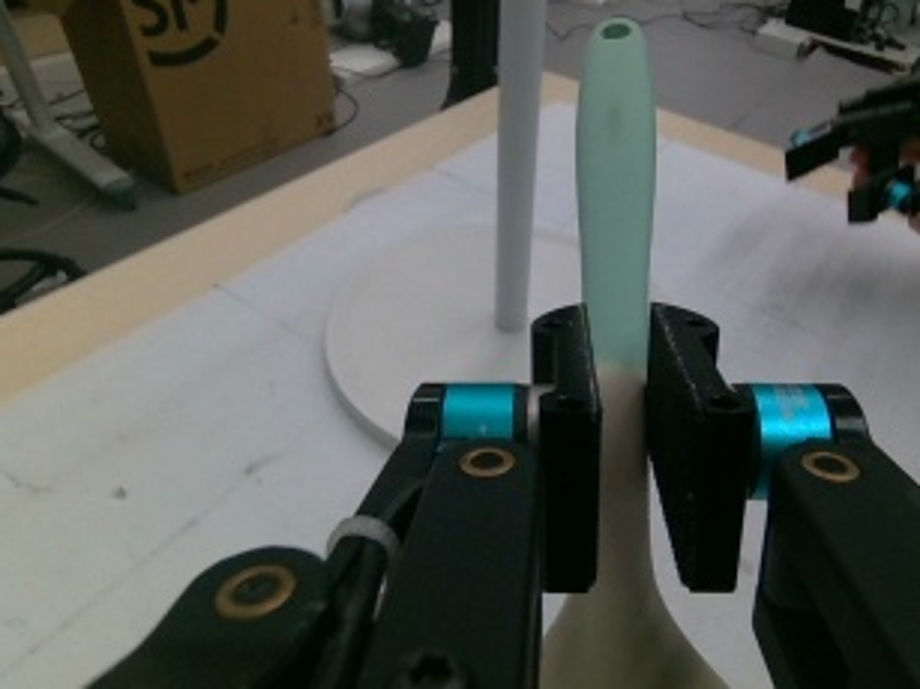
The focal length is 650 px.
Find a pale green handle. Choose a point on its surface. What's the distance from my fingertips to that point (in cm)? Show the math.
Where the fingertips would meet: at (610, 372), depth ~ 11.4 cm
Pale green handle: at (618, 100), depth ~ 14.0 cm
Ahead = object depth - fingertip depth = 14.0 - 11.4 = 2.6 cm
Right of the fingertips ~ 0.4 cm
Down from the fingertips ~ -5.7 cm
Total distance = sqrt(ahead**2 + right**2 + down**2) = sqrt(2.6**2 + 0.4**2 + (-5.7)**2) = 6.3 cm
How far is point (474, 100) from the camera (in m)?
0.687
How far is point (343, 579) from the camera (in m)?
0.055
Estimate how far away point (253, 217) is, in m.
0.459
